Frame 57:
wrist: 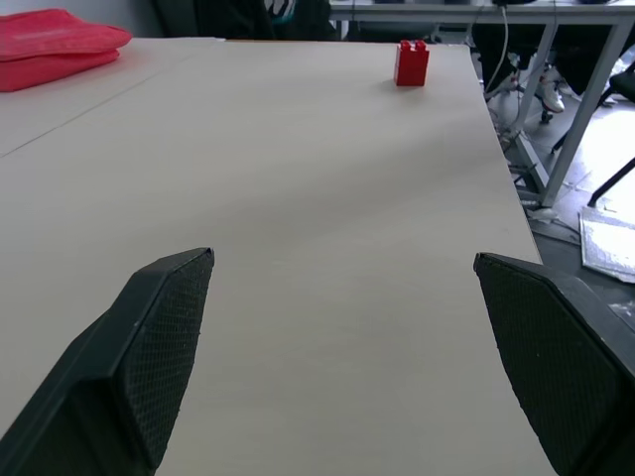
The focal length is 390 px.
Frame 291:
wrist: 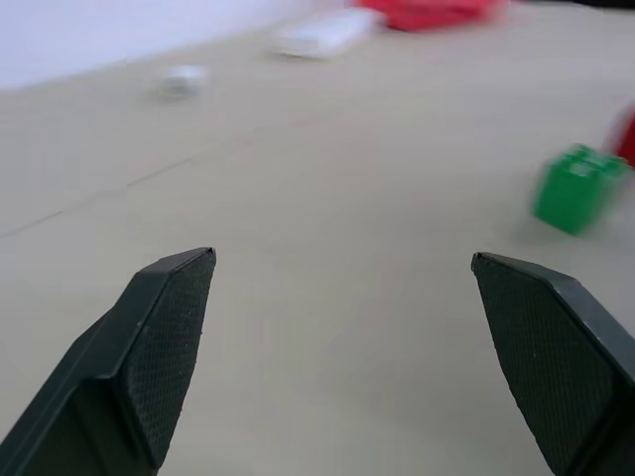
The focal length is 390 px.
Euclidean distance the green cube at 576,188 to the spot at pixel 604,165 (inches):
0.8
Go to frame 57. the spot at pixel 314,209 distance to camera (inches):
10.0
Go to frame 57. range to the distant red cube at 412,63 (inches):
17.7
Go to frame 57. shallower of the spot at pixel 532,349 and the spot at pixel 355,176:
spot at pixel 532,349
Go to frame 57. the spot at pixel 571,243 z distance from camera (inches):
48.7
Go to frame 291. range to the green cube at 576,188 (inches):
9.0
